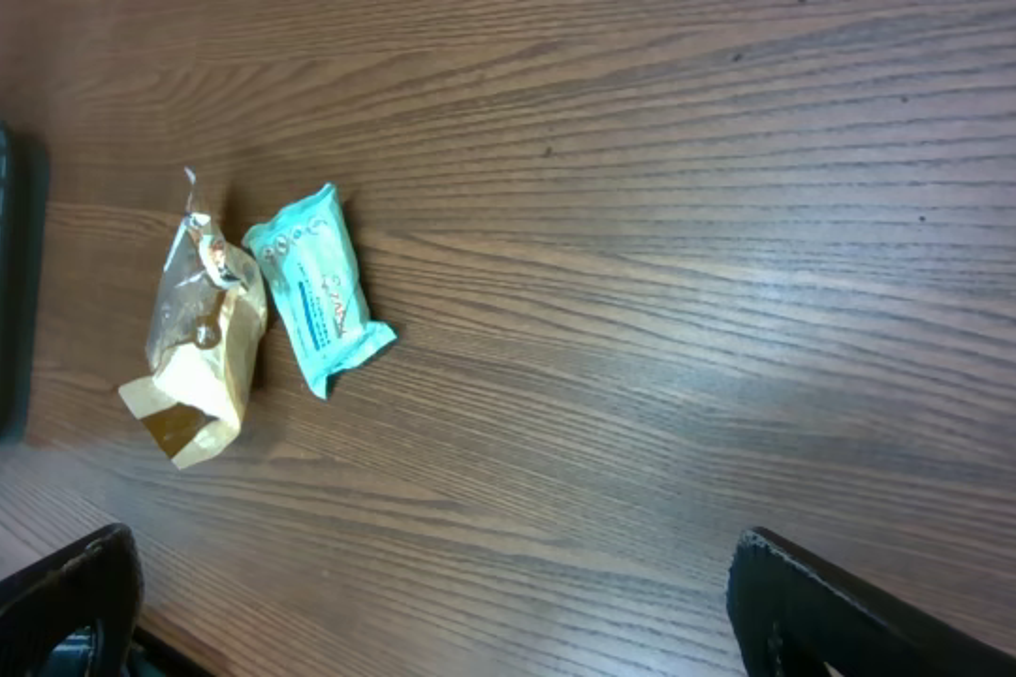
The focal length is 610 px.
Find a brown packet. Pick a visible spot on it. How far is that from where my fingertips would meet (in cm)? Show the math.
Where the fingertips would meet: pixel (429, 559), depth ≈ 9.5 cm
Brown packet: pixel (187, 401), depth ≈ 41.5 cm
Forward = object depth - fingertip depth = 41.5 - 9.5 = 32.0 cm
Right of the fingertips ≈ -16.6 cm
Down from the fingertips ≈ 1.0 cm
Total distance = √(forward² + right² + down²) = √(32.0² + (-16.6)² + 1.0²) = 36.1 cm
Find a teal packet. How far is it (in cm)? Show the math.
Location: (300, 245)
Edges: (285, 207), (357, 365)
Span in the image = √((357 - 285)² + (365 - 207)²) = 174 px
Physical span ≈ 12.0 cm
Distance = focal length · physical span / span in the image = 610 · 12.0 / 174 = 42.1 cm
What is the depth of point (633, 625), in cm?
32.8
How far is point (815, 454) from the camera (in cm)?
28.7
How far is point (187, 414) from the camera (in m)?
0.42
